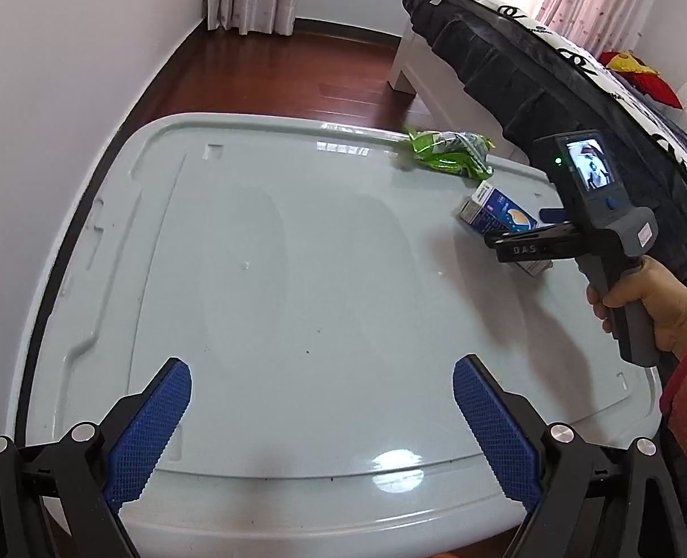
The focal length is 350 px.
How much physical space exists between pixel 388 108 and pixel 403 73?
0.21 metres

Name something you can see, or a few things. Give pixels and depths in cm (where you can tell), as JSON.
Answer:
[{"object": "lid", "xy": [294, 297], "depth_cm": 26.4}, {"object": "dark cover", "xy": [575, 88], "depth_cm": 46.6}, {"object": "white wall", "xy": [11, 99]}, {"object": "carton", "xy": [494, 214], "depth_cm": 34.3}]

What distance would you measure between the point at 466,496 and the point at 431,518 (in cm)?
3.2

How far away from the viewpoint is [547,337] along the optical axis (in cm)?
30.6

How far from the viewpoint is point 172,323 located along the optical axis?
0.23 m

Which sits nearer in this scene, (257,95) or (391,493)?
(391,493)

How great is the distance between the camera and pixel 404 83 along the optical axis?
1.30m

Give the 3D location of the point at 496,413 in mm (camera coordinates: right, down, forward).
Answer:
(42, 37, 83)

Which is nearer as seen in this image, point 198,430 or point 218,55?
point 198,430

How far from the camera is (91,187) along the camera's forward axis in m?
0.59

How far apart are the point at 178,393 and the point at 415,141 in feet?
1.21

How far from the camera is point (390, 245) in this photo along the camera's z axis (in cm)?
31.9

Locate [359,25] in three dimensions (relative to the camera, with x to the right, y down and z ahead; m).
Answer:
(0.112, -1.468, 1.616)

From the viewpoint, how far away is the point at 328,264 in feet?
0.95

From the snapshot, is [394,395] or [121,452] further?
[394,395]

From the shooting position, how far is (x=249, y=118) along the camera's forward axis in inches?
14.74

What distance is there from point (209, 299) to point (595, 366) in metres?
0.39

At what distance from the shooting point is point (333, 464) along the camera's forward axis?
19.9cm
